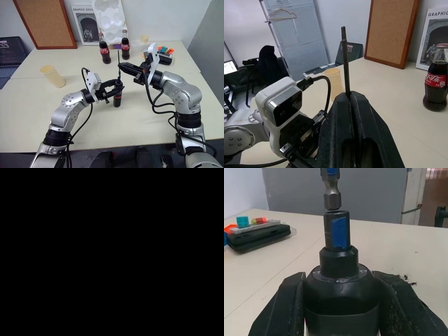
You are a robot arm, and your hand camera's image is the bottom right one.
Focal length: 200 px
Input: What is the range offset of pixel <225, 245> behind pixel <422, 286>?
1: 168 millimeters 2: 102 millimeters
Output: 1: 168 millimeters
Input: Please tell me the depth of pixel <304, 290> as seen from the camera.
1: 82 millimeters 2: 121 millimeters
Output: 1: 82 millimeters
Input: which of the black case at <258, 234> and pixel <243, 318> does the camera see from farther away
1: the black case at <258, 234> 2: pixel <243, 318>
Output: 1: the black case at <258, 234>
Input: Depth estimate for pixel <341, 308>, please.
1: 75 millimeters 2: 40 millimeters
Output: 1: 75 millimeters
